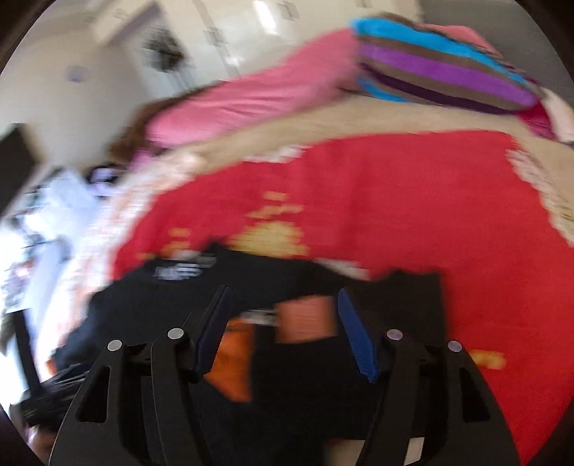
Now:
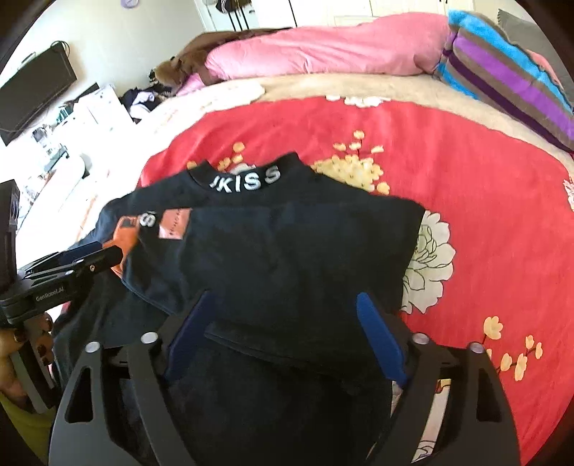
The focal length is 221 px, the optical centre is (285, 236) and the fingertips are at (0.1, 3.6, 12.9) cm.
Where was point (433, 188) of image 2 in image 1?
[348, 235]
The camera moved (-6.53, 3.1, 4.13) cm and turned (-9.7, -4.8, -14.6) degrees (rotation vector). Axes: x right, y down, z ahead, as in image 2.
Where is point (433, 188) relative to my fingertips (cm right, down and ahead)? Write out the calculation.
Same point in image 1: (348, 235)
Lens distortion: too large to triangulate
Depth ≈ 19.6 cm
Right of the camera ≈ 16.1 cm
Down from the camera ≈ -5.2 cm
Offset = (right, down, depth) - fingertips = (16.1, -5.2, 19.6) - (0.1, 3.6, 12.9) = (16.0, -8.8, 6.7) cm
Between the fingers? no
